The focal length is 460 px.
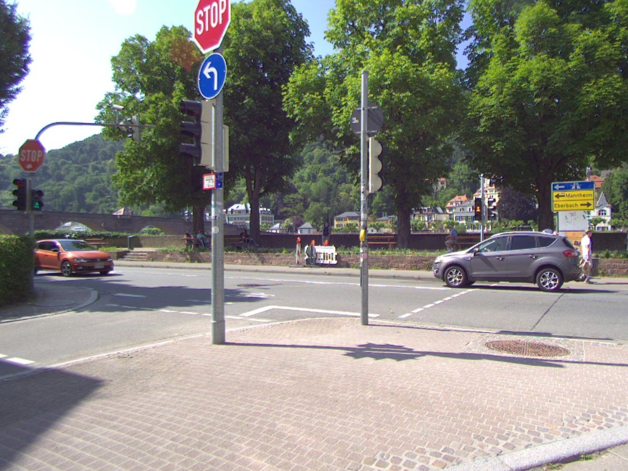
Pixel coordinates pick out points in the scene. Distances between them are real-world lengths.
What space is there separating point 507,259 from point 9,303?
12946 millimetres

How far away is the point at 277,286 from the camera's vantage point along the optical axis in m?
13.6

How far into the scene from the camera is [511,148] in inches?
820

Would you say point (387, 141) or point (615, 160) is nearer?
point (387, 141)

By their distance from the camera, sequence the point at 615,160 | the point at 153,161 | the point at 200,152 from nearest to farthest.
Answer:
the point at 200,152 → the point at 615,160 → the point at 153,161

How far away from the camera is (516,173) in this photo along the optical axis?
880 inches

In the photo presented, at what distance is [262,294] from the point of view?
11952 millimetres

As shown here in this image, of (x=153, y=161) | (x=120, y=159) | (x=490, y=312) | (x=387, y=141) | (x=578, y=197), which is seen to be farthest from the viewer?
(x=153, y=161)

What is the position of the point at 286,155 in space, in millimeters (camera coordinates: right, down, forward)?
(-2018, -5760, 34780)

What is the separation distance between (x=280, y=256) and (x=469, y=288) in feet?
45.8

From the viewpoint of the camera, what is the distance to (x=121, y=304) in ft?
35.9

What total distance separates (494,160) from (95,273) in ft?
61.5

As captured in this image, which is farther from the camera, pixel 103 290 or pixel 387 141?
pixel 387 141

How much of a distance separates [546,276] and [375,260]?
9805 millimetres

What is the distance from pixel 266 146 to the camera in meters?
30.3

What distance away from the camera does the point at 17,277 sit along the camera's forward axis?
11.4 metres

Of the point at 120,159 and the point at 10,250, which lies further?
the point at 120,159

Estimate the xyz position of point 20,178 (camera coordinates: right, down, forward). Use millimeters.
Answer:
(-7925, -1493, 12962)

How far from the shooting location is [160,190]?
33.9m

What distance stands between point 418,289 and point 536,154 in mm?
15141

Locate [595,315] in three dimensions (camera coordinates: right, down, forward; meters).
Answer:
(5.15, 1.41, 8.14)

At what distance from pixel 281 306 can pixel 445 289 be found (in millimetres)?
4919

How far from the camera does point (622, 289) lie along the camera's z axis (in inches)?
481
